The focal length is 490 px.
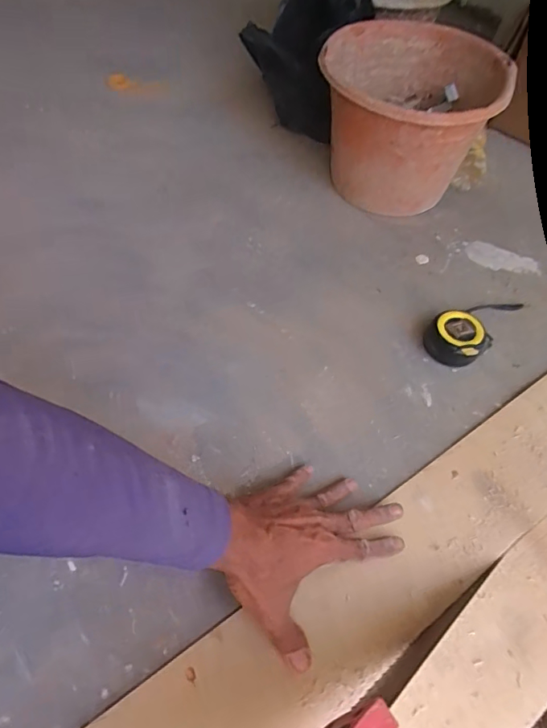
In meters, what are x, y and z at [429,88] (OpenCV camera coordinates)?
(0.256, -0.454, 0.811)

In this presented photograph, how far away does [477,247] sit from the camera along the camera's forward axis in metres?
0.765

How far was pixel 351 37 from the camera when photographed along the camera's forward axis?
74.0cm

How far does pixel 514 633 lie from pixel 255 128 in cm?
84.3

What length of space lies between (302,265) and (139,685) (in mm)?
535

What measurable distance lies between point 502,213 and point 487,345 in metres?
0.318

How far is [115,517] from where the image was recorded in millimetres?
283

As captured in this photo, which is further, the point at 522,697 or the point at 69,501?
the point at 522,697

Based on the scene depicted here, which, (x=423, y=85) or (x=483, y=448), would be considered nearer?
(x=483, y=448)

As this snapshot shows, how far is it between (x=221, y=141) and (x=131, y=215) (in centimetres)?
24.0

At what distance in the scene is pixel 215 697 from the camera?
0.407 metres

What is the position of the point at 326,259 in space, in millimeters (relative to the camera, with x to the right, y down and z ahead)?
(79, -154, 725)

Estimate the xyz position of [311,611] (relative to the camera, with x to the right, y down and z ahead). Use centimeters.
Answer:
(3.5, 22.4, 44.6)

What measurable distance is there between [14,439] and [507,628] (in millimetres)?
453

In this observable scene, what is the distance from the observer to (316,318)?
65.4cm

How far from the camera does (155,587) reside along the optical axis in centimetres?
45.9

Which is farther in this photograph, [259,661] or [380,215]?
[380,215]

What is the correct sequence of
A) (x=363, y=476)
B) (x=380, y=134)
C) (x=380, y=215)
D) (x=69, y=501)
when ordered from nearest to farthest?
(x=69, y=501)
(x=363, y=476)
(x=380, y=134)
(x=380, y=215)

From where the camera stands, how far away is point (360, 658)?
0.429 m

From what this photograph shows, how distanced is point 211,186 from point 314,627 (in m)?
0.642

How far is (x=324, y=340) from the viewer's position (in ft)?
2.084

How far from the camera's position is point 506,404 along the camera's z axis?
58.8 centimetres

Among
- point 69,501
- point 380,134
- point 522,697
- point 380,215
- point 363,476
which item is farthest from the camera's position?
point 380,215
